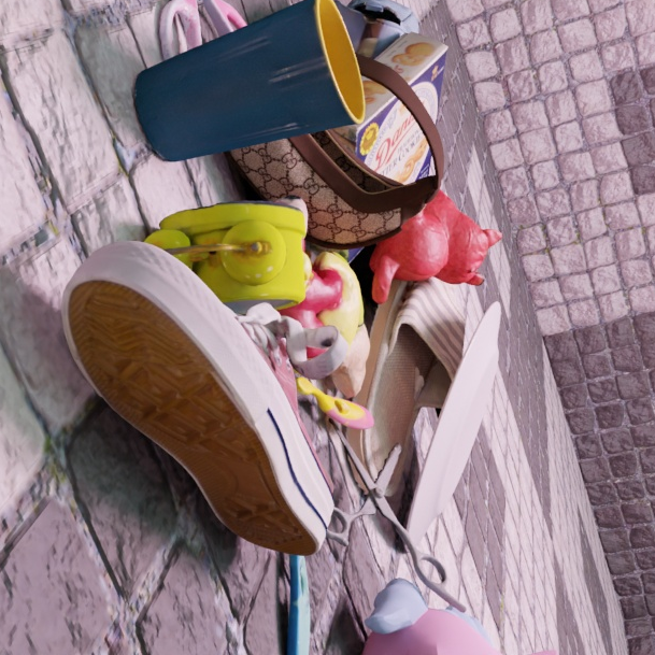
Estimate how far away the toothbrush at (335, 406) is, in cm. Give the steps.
Opposite edges: (296, 387), (373, 425)
Physical size across the view ≈ 6.4 cm
Apparent size = √((373 − 296)² + (425 − 387)²) = 86 px
Focal length ≈ 990 px
Distance = focal length × physical size ÷ apparent size = 990 × 6.4 ÷ 86 = 73.7 cm
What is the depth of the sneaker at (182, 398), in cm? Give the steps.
Opposite edges: (77, 269), (327, 529)
Physical size across the view ≈ 18.0 cm
Apparent size = √((327 − 77)² + (529 − 269)²) = 361 px
Distance = focal length × physical size ÷ apparent size = 990 × 18.0 ÷ 361 = 49.4 cm
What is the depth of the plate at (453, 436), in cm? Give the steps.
Opposite edges: (500, 305), (412, 540)
Physical size across the view ≈ 23.1 cm
Apparent size = √((500 − 412)² + (540 − 305)²) = 251 px
Distance = focal length × physical size ÷ apparent size = 990 × 23.1 ÷ 251 = 91.1 cm
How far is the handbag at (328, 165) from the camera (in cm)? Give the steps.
Opposite edges: (262, 196), (409, 85)
Physical size across the view ≈ 12.4 cm
Apparent size = √((409 − 262)² + (196 − 85)²) = 184 px
Distance = focal length × physical size ÷ apparent size = 990 × 12.4 ÷ 184 = 66.7 cm
